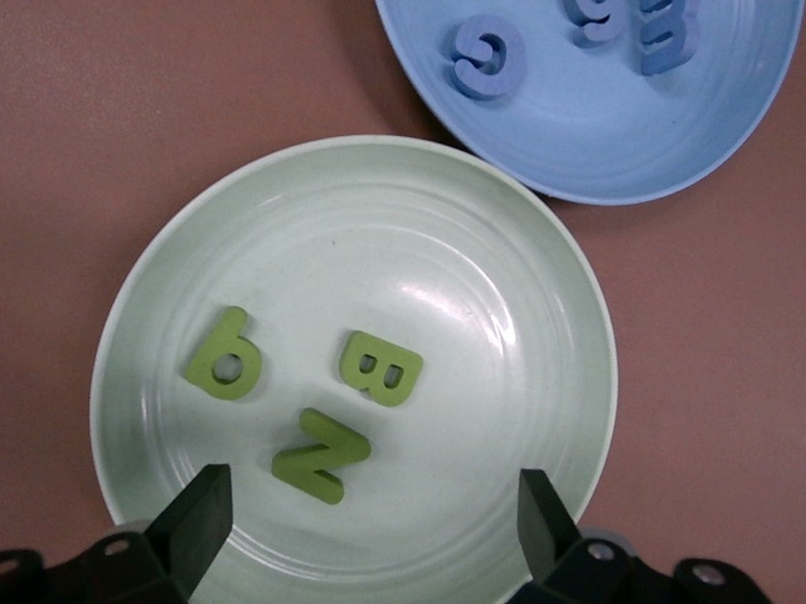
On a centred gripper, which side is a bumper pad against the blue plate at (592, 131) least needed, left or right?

left

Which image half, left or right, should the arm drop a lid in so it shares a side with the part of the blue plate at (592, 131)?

right

